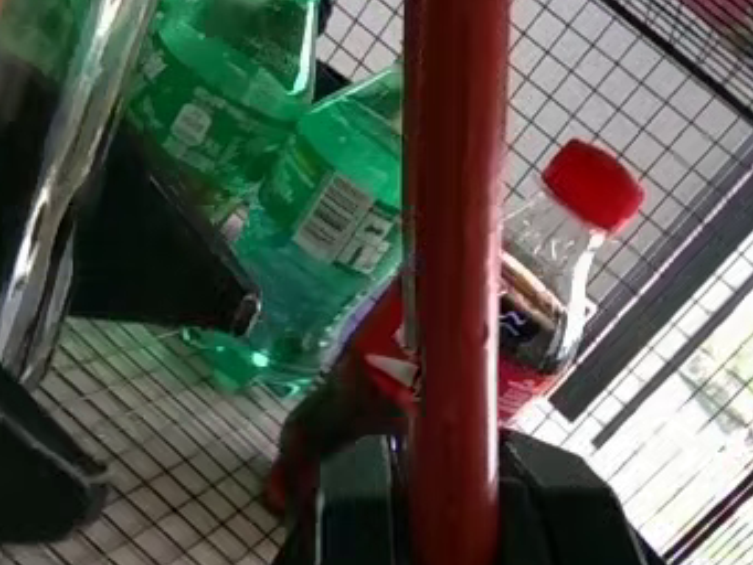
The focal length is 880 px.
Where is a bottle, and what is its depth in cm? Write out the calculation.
Location: (226, 73)
Edge pixels: (175, 5), (310, 92)
Size in pixels = sqrt((310 - 175)^2 + (92 - 5)^2) = 161 px
Real size ≈ 5.6 cm
Distance = focal length * real size / size in pixels = 880 * 5.6 / 161 = 30.6 cm
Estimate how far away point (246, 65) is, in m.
0.302
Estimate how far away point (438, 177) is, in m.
0.070
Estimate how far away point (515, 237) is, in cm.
26.8
